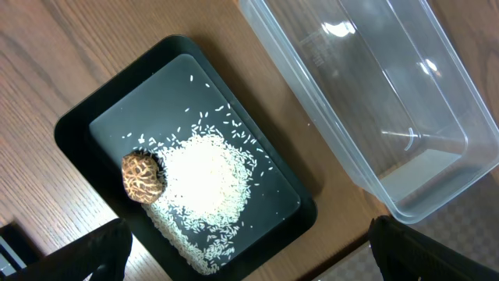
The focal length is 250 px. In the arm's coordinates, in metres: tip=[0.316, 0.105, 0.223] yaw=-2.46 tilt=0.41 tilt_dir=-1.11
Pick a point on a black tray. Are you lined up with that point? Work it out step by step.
Black tray: pixel (115, 112)
Where the gripper would land: (233, 157)
Gap right in the picture ≈ -0.146 m
Gap up in the picture ≈ 0.054 m
Picture right, in the arm's axes = (cos(yaw), sin(yaw)) = (cos(-2.46), sin(-2.46)) = (-0.777, -0.630)
Picture up, in the arm's axes = (-sin(yaw), cos(yaw)) = (0.630, -0.777)
Move = gap right × picture right + gap up × picture up = -0.146 × (-0.777, -0.630) + 0.054 × (0.630, -0.777) = (0.147, 0.050) m
New position = tip + move = (0.316, 0.105) + (0.147, 0.050) = (0.463, 0.155) m
Length of the move = √(0.147² + 0.050²) = 0.155 m
Lined up (within 0.02 m)? 0.155 ≥ 0.02, so no
